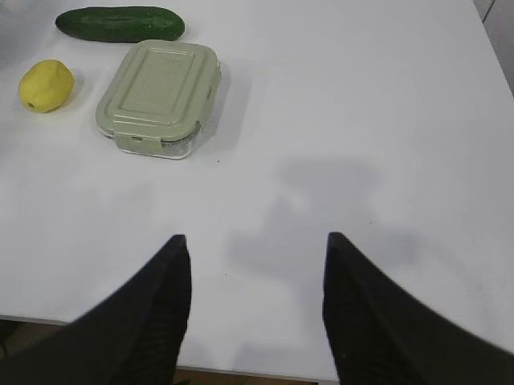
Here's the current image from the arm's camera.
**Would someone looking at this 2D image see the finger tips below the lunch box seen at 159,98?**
yes

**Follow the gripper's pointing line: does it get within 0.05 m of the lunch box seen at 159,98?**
no

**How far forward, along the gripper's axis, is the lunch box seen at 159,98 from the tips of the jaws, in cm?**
30.1 cm

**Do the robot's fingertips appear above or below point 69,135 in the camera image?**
below

